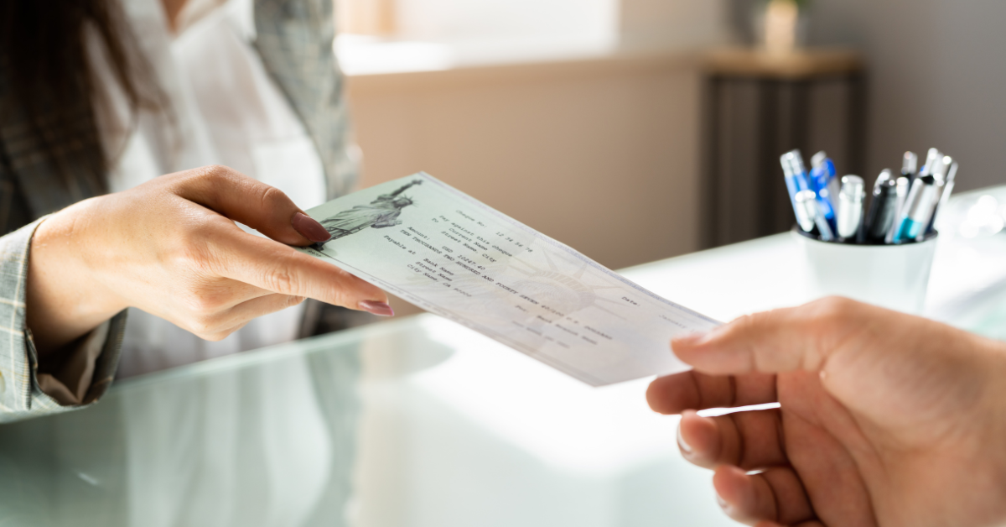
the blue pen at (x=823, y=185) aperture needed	12 mm
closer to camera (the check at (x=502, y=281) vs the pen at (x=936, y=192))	the check
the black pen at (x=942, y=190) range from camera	673 mm
